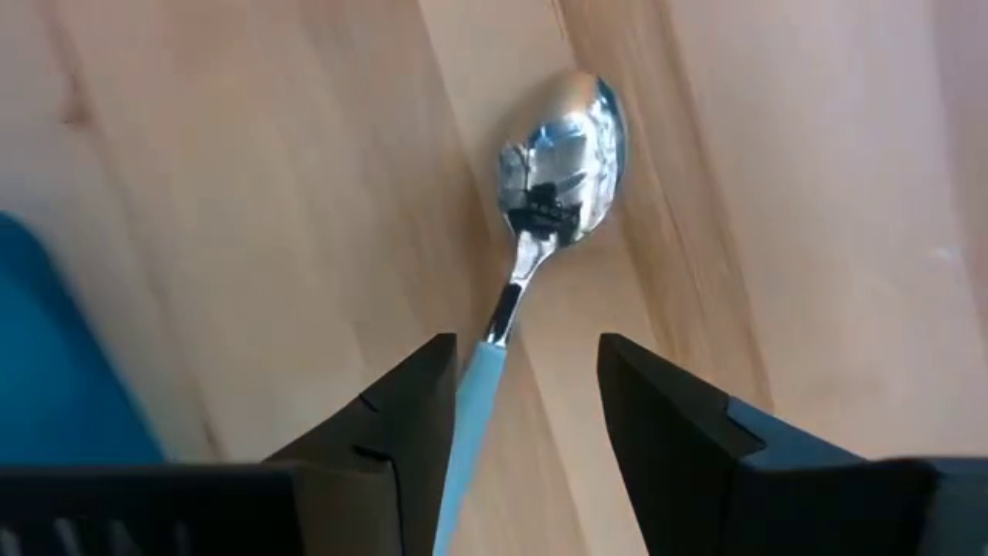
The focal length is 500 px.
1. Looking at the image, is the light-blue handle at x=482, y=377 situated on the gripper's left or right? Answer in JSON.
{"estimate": "left"}
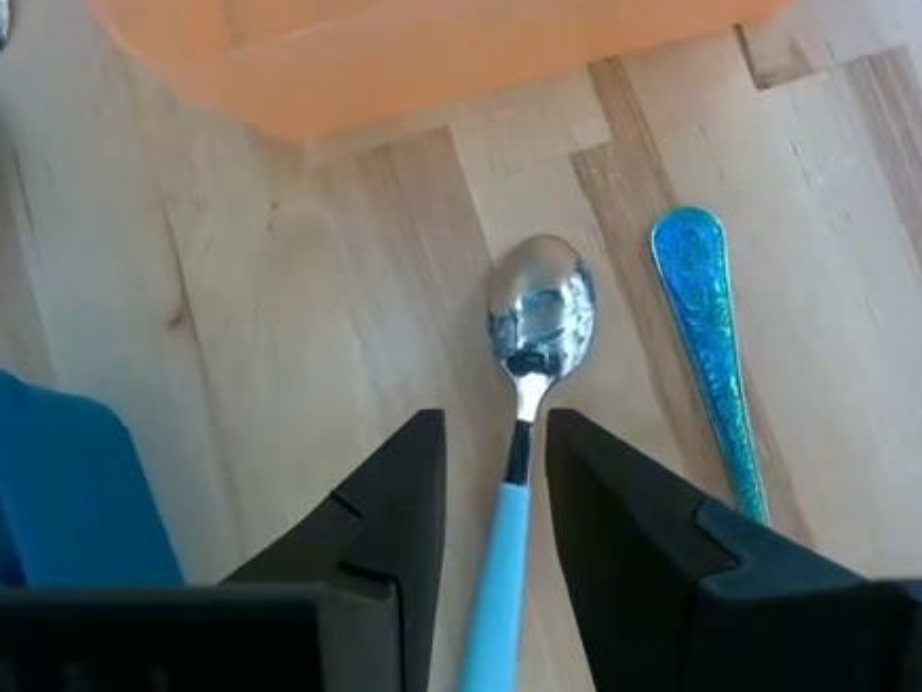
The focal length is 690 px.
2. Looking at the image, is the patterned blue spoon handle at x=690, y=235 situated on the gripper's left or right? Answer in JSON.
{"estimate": "right"}
